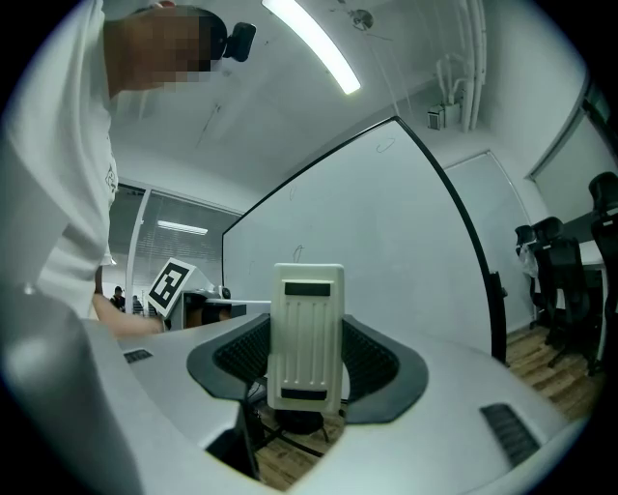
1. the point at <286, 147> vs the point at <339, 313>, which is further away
The point at <286, 147>.
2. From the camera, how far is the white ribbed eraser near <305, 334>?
92 mm or so.
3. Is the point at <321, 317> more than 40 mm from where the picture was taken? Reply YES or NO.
YES.
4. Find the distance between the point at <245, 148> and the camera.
Roughly 2119 mm from the viewpoint.
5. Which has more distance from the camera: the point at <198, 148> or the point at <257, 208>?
That's the point at <198, 148>.
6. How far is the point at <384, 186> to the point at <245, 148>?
Approximately 2648 mm.
